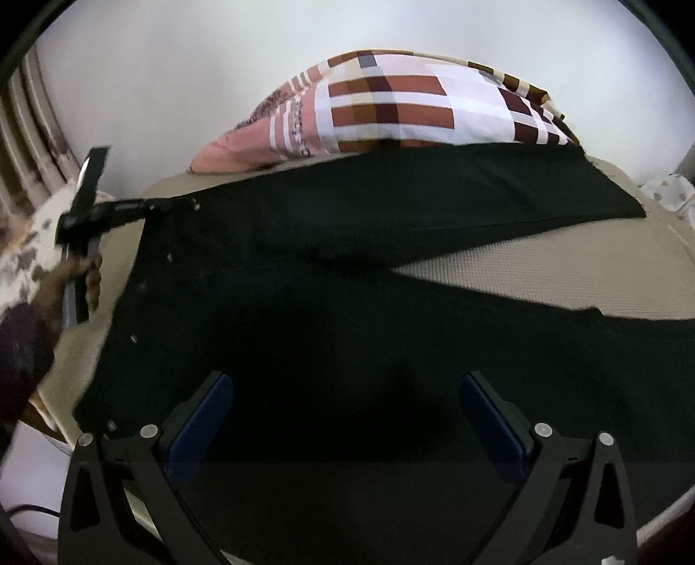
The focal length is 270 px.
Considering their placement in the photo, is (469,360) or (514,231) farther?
(514,231)

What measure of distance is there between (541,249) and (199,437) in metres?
0.289

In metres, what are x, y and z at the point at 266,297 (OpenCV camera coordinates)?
(-0.064, 0.002, 0.207)

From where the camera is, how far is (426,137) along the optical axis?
0.318m

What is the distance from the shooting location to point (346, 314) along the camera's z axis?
0.595 ft

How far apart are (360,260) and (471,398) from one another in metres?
0.144

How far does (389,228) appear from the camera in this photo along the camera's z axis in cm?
23.3

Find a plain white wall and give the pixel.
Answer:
(173, 87)

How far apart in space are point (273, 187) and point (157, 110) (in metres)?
0.571

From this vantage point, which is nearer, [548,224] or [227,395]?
[227,395]

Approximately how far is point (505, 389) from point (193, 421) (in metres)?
0.162

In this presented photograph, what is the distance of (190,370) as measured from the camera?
0.583 feet

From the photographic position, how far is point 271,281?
215mm

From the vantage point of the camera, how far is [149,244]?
1.002 ft

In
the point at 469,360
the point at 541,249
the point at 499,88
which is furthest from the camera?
the point at 499,88

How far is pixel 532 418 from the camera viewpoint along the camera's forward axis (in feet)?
0.397

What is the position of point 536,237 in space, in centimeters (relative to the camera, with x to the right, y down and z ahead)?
(18.9, -5.8, 21.4)

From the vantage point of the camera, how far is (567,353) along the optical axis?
0.457 ft
